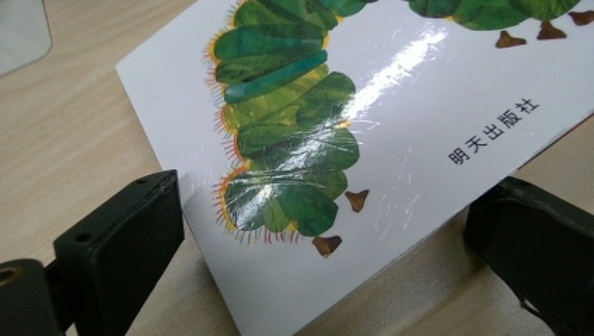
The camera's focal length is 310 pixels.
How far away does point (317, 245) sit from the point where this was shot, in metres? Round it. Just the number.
0.08
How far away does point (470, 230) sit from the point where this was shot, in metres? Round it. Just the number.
0.09
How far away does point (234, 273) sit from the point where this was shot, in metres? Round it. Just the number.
0.08
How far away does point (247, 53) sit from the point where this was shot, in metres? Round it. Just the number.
0.12
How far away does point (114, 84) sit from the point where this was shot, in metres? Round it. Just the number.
0.15
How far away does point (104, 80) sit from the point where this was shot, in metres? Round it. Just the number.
0.15
